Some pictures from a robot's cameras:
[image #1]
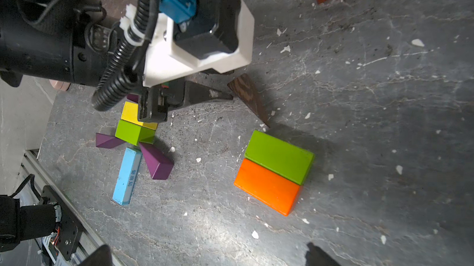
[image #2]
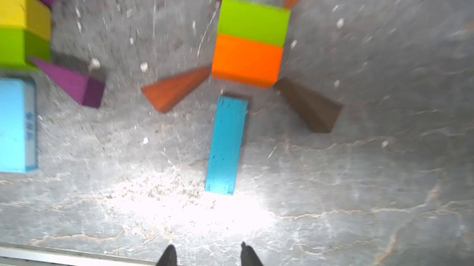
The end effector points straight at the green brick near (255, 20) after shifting 36 millimeters to the right and 100 millimeters up.
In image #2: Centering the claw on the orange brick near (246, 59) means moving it 28 millimeters to the right and 72 millimeters up.
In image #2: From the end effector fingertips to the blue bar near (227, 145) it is 110 millimeters.
